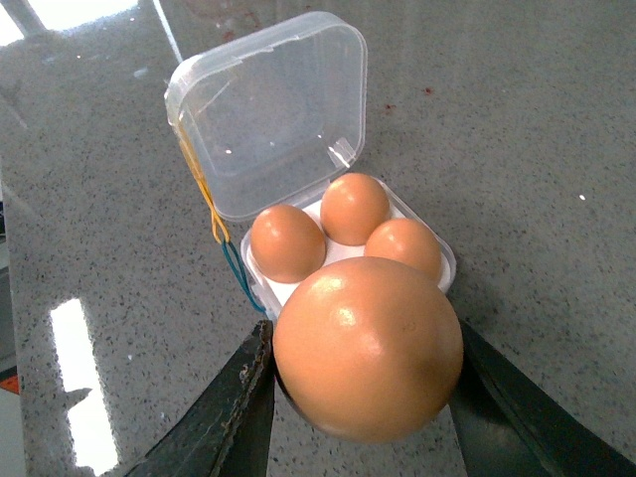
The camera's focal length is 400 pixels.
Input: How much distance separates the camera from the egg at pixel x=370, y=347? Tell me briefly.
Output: About 7.4 cm from the camera.
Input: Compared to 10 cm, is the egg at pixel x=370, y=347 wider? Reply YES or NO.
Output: NO.
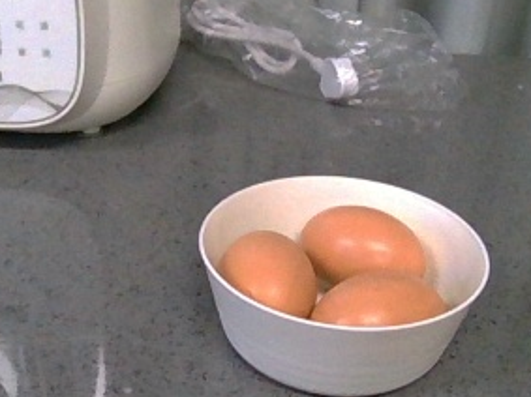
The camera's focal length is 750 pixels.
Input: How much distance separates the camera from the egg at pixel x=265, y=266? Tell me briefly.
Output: About 30.8 cm from the camera.
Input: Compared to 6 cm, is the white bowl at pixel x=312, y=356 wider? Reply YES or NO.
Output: YES.
